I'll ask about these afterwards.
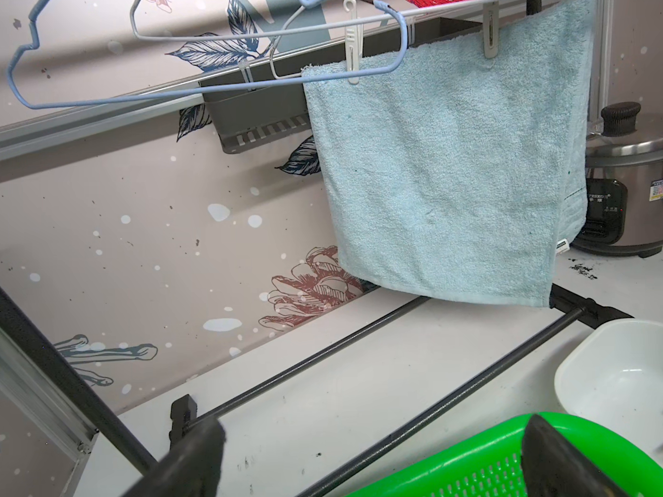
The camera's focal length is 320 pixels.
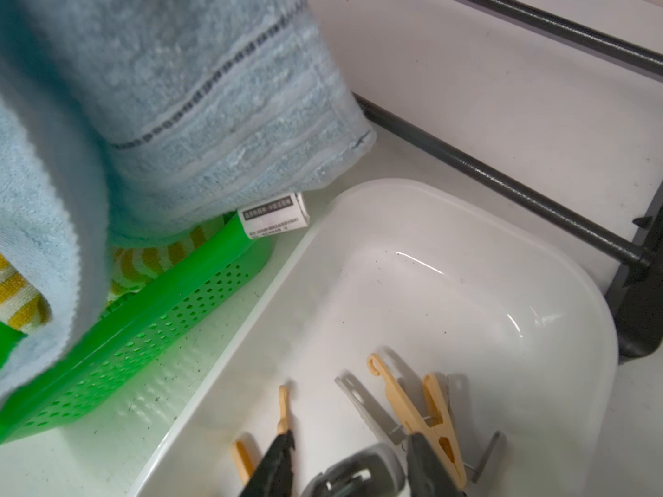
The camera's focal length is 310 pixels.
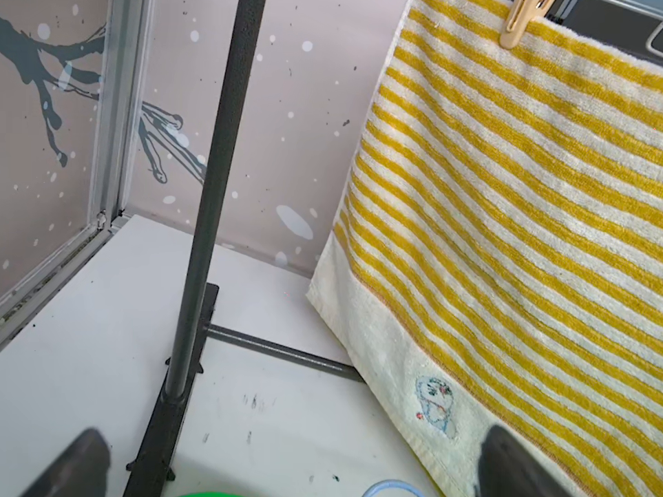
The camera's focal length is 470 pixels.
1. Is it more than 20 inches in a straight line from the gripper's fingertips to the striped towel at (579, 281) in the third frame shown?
nope
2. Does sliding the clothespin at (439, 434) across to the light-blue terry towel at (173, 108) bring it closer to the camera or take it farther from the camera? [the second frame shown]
closer
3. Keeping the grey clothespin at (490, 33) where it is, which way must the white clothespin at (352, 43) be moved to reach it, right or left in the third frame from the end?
right
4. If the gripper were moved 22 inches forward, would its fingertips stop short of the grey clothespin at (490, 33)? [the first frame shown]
nope
